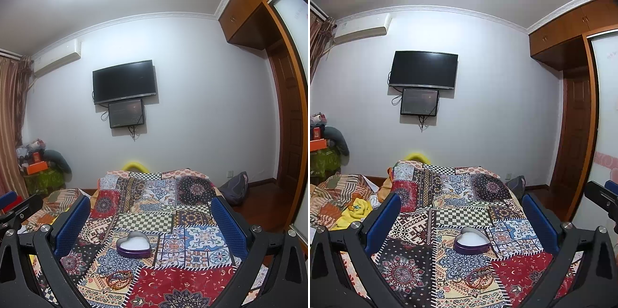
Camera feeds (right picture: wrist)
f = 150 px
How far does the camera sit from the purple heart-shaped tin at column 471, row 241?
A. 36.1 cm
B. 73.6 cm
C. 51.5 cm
A
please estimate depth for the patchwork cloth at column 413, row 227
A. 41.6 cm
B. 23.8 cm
A
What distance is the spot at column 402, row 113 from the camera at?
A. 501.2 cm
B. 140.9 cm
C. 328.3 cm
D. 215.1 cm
B
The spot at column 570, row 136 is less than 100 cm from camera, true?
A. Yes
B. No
B
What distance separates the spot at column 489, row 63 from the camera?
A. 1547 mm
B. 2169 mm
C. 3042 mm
A
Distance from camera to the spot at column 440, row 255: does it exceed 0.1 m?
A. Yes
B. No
A
